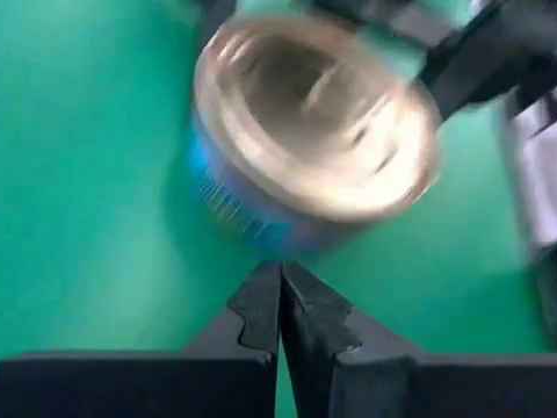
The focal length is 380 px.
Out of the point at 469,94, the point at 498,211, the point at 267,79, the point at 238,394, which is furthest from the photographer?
the point at 498,211

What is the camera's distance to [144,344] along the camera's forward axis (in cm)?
11.1

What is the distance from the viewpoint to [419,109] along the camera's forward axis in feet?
0.451

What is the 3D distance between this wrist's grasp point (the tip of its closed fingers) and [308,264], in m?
0.042

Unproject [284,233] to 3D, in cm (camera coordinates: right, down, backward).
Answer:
(0.2, 0.8, -12.2)

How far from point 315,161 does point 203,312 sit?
0.201 feet

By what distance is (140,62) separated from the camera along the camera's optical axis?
166 mm

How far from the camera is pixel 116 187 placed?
0.132 m

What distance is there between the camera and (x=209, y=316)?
12.4 cm

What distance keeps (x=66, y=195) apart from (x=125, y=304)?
0.043 metres

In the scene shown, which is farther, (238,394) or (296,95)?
(296,95)

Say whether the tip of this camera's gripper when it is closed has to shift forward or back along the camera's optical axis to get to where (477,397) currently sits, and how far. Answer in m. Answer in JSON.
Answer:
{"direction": "back", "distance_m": 0.073}

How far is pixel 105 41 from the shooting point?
0.537 ft

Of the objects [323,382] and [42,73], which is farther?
[42,73]

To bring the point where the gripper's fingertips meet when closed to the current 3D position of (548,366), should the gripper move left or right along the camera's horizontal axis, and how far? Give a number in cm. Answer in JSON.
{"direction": "right", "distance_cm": 2.4}

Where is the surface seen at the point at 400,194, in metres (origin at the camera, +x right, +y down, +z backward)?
(0.037, -0.004, -0.119)

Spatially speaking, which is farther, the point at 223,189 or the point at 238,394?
the point at 223,189

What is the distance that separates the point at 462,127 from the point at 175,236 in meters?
0.208

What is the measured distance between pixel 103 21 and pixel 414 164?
0.152 m

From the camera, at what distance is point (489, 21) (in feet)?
0.513

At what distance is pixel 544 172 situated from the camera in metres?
0.269

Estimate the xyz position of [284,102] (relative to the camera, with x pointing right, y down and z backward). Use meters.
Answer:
(0.002, -0.035, -0.124)

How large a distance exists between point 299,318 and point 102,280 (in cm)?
7.1

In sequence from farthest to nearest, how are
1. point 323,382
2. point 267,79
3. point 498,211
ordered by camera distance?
point 498,211, point 267,79, point 323,382

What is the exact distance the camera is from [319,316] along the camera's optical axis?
2.77 inches

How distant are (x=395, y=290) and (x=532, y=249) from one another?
0.355 ft

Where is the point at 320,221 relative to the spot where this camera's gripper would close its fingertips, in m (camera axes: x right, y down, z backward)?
(0.011, -0.016, -0.002)
